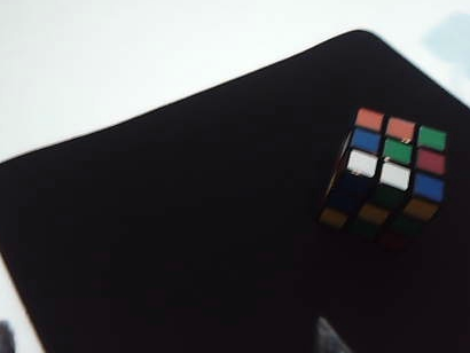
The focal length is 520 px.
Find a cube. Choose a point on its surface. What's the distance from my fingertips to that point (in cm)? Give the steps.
Where the fingertips would meet: pixel (160, 342), depth ≈ 9.5 cm
Cube: pixel (383, 195), depth ≈ 29.9 cm
Ahead = object depth - fingertip depth = 29.9 - 9.5 = 20.4 cm
Right of the fingertips ≈ 10.8 cm
Down from the fingertips ≈ -0.3 cm
Total distance = sqrt(ahead^2 + right^2 + down^2) = sqrt(20.4^2 + 10.8^2 + (-0.3)^2) = 23.1 cm
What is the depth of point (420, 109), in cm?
42.2
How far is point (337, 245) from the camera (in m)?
0.33
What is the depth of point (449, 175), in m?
0.38
